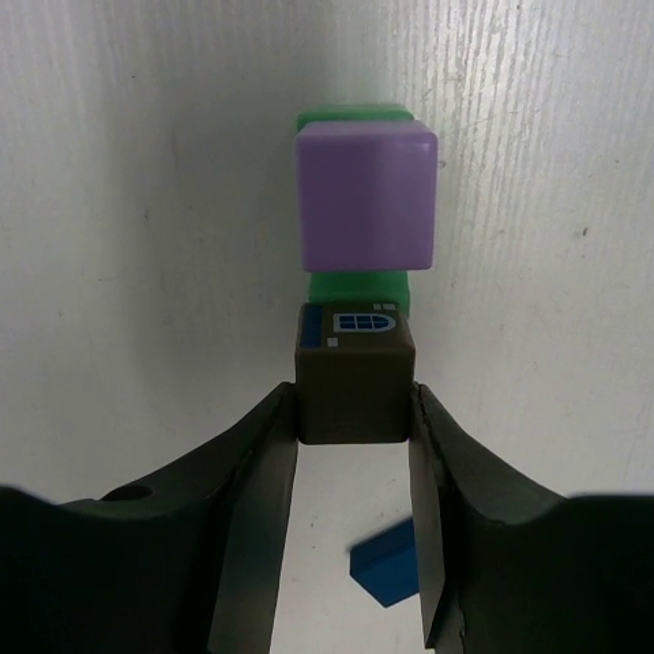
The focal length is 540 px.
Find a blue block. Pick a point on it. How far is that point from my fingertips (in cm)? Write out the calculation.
Where the fingertips would meet: pixel (355, 394), depth ≈ 14.9 cm
Blue block: pixel (382, 559), depth ≈ 23.0 cm
Ahead = object depth - fingertip depth = 23.0 - 14.9 = 8.1 cm
Right of the fingertips ≈ 0.8 cm
Down from the fingertips ≈ 8.0 cm
Distance = sqrt(ahead^2 + right^2 + down^2) = sqrt(8.1^2 + 0.8^2 + 8.0^2) = 11.4 cm
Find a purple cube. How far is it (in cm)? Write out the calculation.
Location: (367, 170)
Edges: (299, 196), (435, 196)
Apparent size = 435 - 299 = 136 px
Real size ≈ 2.9 cm
Distance = focal length * real size / apparent size = 540 * 2.9 / 136 = 11.5 cm
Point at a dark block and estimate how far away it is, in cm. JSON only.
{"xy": [354, 353], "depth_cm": 12.9}
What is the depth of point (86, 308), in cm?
18.7
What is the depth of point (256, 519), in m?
0.094
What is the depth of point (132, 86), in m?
0.155
